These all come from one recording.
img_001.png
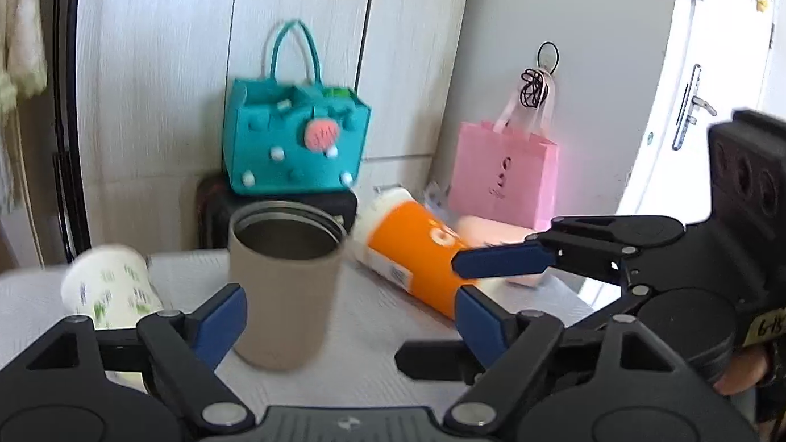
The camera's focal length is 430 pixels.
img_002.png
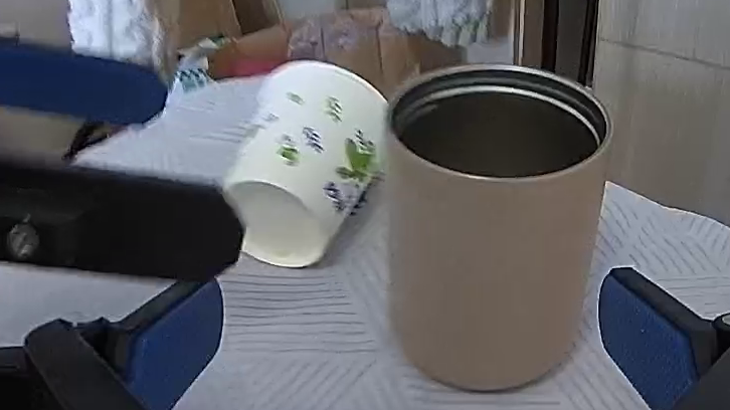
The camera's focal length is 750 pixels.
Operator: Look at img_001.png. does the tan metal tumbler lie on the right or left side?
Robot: left
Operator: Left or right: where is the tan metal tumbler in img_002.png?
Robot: right
